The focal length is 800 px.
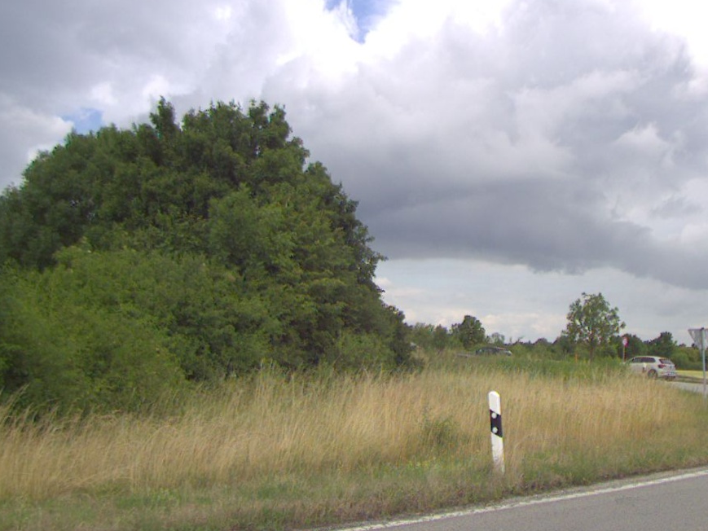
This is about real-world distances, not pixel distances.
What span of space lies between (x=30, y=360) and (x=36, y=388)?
2.53ft

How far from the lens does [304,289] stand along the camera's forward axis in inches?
959

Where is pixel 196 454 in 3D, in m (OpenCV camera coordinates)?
(-2.04, 2.38, 10.42)

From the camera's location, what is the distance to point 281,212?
26.5 m

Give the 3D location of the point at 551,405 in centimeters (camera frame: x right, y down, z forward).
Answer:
(378, 259, 1505)

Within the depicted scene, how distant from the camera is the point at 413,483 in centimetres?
765

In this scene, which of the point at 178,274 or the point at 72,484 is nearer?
the point at 72,484

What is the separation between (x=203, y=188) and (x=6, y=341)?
16008mm

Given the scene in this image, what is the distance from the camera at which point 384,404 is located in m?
10.8

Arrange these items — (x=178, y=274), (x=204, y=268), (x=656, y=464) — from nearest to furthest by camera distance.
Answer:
1. (x=656, y=464)
2. (x=178, y=274)
3. (x=204, y=268)

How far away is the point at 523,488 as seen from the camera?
8387 mm

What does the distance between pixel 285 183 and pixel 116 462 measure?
18.6 m

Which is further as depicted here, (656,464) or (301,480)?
(656,464)

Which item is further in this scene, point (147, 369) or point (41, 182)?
point (41, 182)

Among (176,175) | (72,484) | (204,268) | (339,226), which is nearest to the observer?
(72,484)

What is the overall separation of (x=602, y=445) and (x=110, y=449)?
6.60m

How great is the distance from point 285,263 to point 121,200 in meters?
8.00

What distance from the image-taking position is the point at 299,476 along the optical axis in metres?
8.63

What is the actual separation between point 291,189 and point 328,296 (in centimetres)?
372

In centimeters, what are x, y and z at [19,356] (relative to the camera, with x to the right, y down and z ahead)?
(-501, 133, 1228)

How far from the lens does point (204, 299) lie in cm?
2104

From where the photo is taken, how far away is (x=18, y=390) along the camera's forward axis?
12.1 metres

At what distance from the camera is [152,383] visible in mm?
14682
